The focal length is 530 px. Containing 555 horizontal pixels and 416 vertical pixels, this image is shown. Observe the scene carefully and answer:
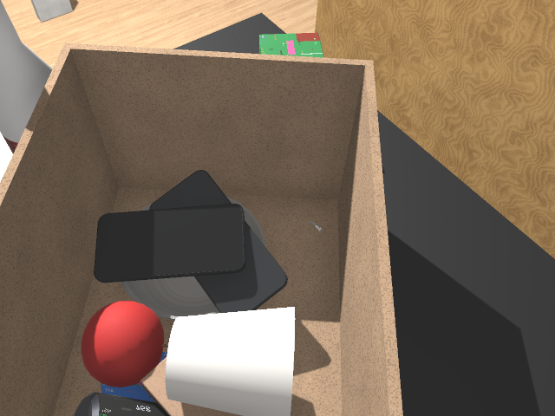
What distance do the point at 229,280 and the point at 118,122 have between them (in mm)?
218

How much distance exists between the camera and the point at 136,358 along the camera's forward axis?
17.33 inches

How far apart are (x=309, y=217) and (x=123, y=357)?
0.303 m

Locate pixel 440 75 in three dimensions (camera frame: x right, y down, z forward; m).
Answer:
(0.262, -0.212, 0.841)

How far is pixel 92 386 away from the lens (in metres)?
0.533

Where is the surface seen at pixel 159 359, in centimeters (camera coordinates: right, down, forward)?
(-10.5, 13.5, 46.8)

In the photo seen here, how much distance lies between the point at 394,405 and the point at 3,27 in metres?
0.433

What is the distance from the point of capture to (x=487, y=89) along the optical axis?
77.9 cm

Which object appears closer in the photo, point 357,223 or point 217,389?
point 217,389

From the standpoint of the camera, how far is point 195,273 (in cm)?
52.2

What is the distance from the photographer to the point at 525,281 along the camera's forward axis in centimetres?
62.2

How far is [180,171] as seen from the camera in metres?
0.649

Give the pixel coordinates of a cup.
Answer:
(233,361)

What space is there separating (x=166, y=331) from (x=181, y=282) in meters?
0.059

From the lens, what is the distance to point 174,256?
1.736 ft

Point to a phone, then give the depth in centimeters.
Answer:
(170, 243), 53.5 centimeters

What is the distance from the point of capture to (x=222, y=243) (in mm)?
532

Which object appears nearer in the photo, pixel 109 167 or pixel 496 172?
pixel 109 167

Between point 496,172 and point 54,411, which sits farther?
point 496,172
